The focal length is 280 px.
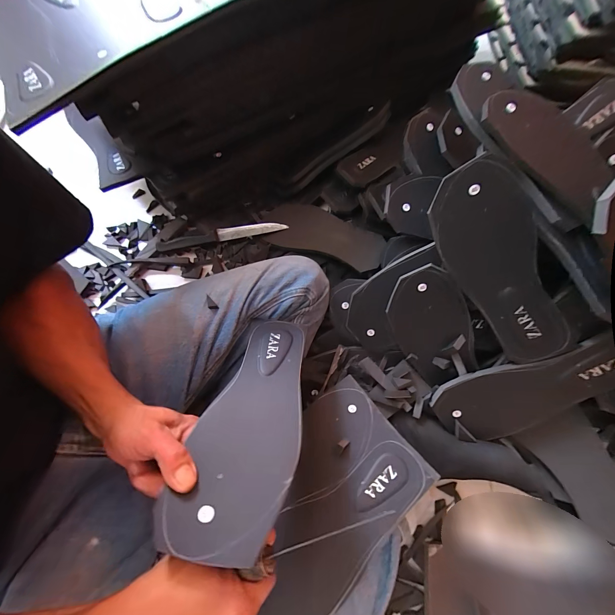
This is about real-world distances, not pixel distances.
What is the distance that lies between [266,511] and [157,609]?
8.8cm

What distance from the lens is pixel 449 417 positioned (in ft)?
1.321

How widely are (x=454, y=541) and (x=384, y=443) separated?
0.602ft

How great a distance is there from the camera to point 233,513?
216 millimetres

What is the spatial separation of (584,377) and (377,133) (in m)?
0.507

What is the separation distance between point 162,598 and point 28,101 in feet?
1.582

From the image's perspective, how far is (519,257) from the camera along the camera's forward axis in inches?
12.94

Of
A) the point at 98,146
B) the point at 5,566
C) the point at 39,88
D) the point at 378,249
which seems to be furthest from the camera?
the point at 98,146

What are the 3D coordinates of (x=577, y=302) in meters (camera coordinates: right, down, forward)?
(0.327, -0.006, 0.338)

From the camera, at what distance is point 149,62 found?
1.132 feet

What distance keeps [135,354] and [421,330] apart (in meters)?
0.397

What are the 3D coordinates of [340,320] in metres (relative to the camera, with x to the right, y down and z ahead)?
(0.054, 0.021, 0.451)

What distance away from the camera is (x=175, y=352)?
0.373 meters

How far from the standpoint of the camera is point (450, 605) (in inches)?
14.43

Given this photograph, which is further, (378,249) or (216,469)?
(378,249)

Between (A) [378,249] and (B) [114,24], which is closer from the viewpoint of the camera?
(A) [378,249]

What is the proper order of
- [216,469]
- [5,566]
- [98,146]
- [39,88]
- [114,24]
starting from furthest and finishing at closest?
[114,24] > [98,146] > [39,88] > [5,566] > [216,469]

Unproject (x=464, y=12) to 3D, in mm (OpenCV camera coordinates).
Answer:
(313, -588, 556)

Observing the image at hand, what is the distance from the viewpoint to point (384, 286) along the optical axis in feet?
1.308

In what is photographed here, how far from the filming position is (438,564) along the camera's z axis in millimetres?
383

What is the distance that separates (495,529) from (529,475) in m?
0.096

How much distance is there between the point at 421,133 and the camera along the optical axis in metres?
0.435

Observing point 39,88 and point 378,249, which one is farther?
point 378,249
